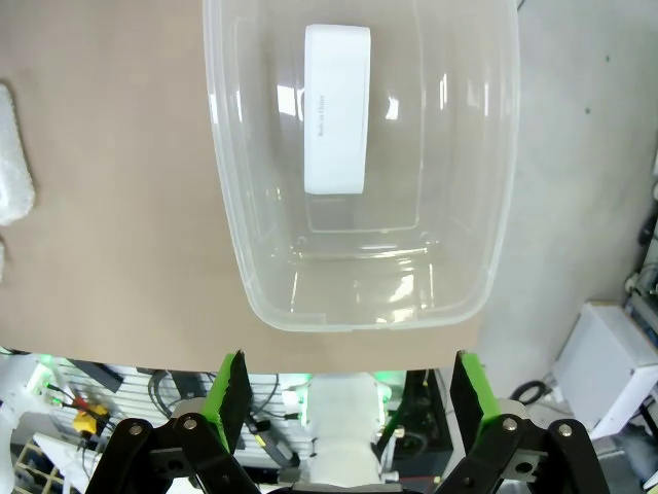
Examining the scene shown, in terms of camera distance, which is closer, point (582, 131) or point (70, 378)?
point (70, 378)

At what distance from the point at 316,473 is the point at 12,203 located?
57.4cm

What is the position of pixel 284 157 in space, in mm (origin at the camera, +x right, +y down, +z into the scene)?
(-49, -94, 353)

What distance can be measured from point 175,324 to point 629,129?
164.5 centimetres

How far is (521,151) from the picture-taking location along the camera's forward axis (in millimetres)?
1172

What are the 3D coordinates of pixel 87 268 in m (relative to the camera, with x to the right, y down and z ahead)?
(-0.322, 0.017, 0.414)

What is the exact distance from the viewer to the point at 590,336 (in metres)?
1.46

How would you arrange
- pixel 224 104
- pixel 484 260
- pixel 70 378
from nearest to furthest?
pixel 224 104 → pixel 484 260 → pixel 70 378

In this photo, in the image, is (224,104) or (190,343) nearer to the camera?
(224,104)

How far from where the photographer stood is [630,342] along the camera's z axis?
49.05 inches

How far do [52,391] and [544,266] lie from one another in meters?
1.75

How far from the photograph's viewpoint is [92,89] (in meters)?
0.31

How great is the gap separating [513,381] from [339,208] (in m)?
1.83

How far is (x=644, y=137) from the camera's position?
1.11 m

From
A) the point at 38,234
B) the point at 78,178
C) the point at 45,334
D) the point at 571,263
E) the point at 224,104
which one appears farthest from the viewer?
the point at 571,263

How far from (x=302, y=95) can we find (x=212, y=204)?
0.482 ft

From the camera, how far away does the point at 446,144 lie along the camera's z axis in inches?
13.54

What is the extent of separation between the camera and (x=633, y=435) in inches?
57.60

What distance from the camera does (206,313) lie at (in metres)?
0.45

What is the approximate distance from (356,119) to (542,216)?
1300mm

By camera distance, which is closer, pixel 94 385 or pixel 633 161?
pixel 94 385

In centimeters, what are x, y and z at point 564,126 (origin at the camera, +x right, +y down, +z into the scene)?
(83.1, -46.6, 111.6)

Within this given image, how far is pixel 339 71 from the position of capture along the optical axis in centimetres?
25.0
